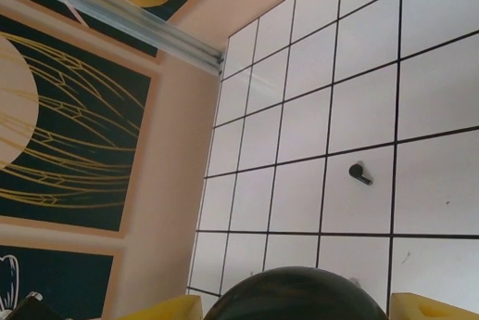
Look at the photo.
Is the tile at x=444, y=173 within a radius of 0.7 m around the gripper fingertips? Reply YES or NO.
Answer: YES.
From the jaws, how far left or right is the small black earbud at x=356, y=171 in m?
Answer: 0.074 to the right
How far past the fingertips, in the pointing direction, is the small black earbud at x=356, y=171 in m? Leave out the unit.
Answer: 0.312
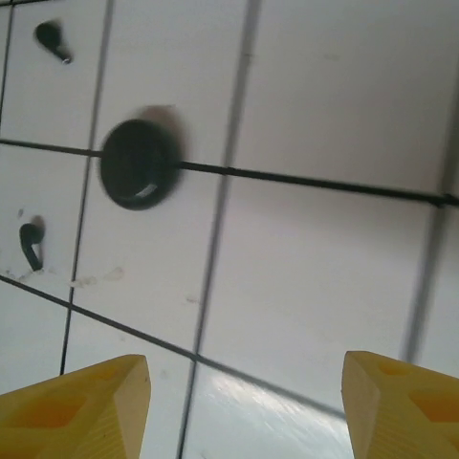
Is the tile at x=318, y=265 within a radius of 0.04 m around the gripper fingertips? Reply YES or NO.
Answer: NO.
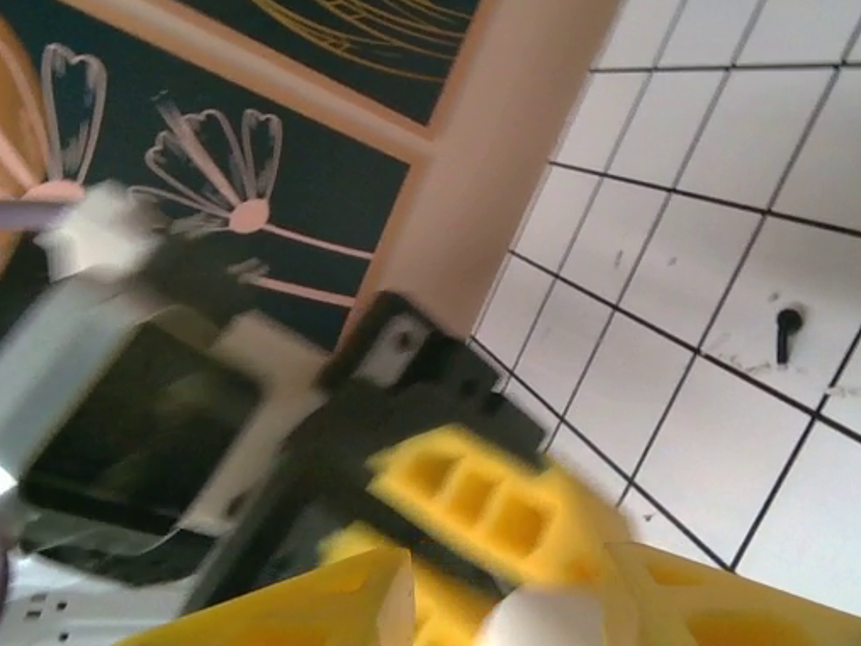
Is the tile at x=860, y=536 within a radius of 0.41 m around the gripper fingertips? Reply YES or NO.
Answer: YES.
